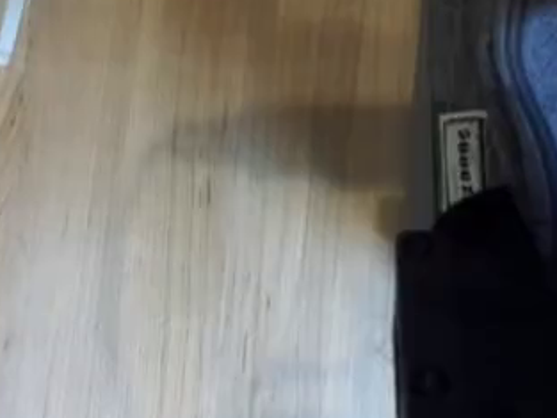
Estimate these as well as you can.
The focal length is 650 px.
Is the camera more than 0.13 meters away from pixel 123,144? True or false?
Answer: True.
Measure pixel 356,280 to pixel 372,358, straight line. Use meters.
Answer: Approx. 0.032 meters.
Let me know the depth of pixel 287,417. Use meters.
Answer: Approx. 0.270 meters.
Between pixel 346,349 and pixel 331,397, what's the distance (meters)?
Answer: Approx. 0.020 meters.
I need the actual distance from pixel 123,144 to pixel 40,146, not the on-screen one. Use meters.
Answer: Approx. 0.036 meters.
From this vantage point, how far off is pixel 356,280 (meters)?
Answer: Approx. 0.263 meters.
